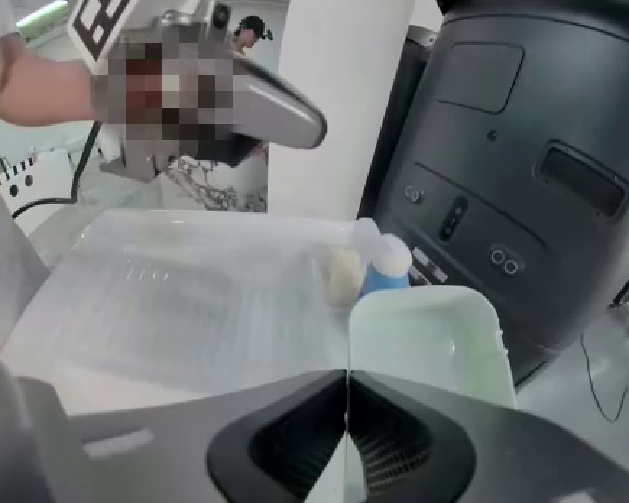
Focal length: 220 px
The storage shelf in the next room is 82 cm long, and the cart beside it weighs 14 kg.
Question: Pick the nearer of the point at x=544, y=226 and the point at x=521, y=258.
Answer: the point at x=544, y=226

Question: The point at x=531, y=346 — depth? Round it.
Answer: 0.23 m

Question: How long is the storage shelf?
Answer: 82 cm

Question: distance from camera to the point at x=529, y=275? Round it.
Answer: 0.23 m

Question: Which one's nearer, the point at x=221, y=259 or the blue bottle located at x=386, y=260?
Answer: the blue bottle located at x=386, y=260

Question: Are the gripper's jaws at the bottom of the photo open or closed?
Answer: Closed

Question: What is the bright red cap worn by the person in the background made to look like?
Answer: The cap worn by the person in the background is black, not bright red.

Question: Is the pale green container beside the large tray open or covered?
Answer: It is open at the top, with no lid on it.

